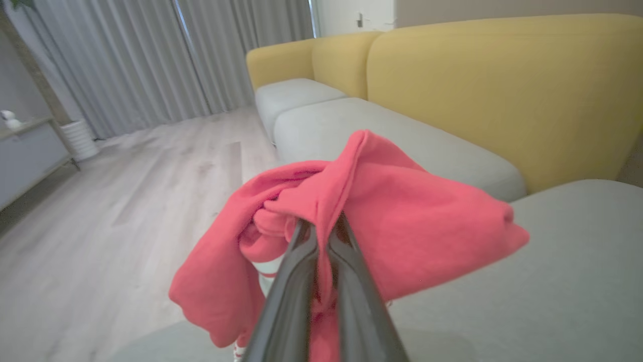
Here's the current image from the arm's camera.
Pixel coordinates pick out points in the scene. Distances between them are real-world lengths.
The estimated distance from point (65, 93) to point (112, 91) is 0.495m.
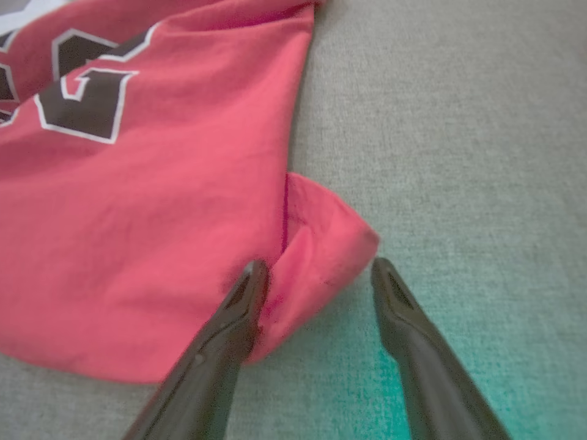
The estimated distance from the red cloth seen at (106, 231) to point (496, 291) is 0.142m.
